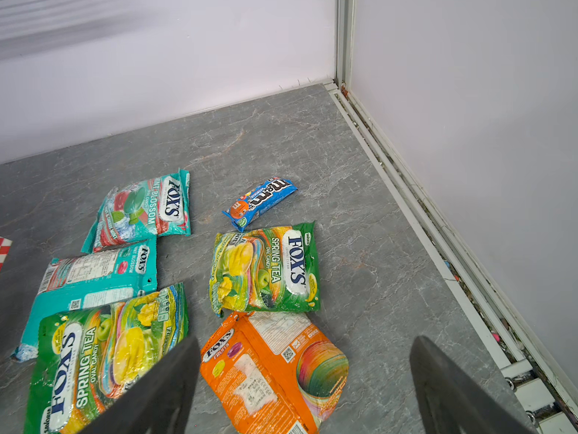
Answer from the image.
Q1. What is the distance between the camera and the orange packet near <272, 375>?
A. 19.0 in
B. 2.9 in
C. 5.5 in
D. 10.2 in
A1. D. 10.2 in

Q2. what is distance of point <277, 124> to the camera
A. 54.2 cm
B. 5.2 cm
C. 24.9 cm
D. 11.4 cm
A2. A. 54.2 cm

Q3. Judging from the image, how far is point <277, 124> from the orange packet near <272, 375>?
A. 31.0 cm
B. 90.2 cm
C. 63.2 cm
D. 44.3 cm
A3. D. 44.3 cm

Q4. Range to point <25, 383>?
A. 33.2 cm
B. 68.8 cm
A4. A. 33.2 cm

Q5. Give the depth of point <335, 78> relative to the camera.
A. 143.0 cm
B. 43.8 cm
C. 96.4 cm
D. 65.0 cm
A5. D. 65.0 cm

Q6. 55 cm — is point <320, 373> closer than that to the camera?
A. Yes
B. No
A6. A. Yes

